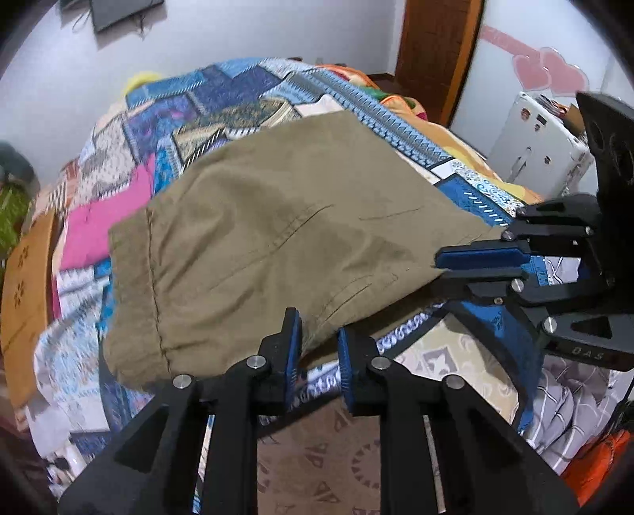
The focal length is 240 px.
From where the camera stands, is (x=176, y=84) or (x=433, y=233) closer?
(x=433, y=233)

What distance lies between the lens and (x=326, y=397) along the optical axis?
115mm

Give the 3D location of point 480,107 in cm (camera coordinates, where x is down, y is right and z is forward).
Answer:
(-81.7, 89.0, 93.4)

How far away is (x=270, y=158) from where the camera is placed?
0.788ft

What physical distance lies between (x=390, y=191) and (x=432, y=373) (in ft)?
0.589

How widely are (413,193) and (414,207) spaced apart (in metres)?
0.033

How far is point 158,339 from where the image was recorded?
0.117 m

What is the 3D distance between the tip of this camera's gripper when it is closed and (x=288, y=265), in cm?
3.8

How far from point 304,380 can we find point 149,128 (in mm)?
639

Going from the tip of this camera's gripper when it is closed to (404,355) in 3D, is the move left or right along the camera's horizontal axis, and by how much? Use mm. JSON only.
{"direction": "right", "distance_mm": 50}

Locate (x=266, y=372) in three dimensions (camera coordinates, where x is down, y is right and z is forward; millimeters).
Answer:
(37, -17, 70)

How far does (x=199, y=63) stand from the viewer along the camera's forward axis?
3.183ft

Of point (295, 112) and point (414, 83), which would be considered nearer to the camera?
point (295, 112)

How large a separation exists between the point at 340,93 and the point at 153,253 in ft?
1.580

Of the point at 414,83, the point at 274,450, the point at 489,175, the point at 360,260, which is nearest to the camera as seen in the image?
the point at 274,450

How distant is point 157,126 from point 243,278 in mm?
559

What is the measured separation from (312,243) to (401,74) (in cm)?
246.0

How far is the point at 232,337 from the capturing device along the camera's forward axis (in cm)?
12.3

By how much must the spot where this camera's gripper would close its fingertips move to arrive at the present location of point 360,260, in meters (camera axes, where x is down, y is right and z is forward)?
(-0.031, 0.026, 0.017)

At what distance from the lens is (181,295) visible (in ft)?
0.449

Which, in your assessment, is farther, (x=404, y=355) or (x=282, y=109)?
(x=282, y=109)

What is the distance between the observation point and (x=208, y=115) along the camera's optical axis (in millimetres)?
338

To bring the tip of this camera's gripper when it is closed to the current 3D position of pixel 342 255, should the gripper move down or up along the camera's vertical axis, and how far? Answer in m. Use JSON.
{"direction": "up", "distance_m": 0.035}

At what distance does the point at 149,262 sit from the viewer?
0.499ft

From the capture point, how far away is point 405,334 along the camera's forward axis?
136 millimetres

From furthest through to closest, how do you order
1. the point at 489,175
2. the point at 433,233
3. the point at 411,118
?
the point at 411,118, the point at 489,175, the point at 433,233

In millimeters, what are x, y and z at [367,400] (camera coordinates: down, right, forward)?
(43, 14, 63)
